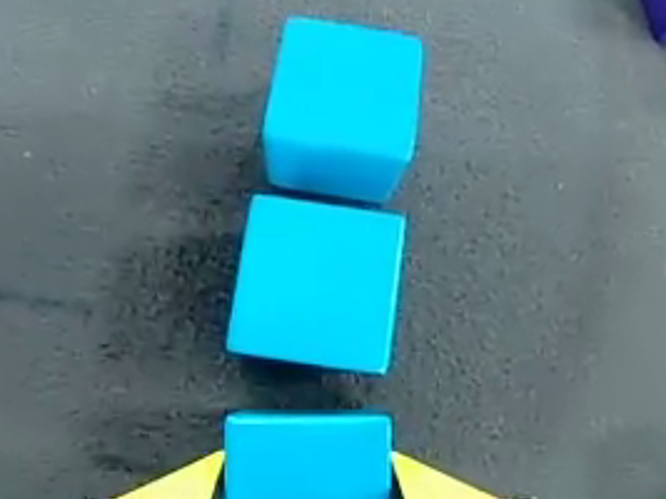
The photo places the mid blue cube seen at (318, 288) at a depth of 4 in.
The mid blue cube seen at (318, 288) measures 1 in across.
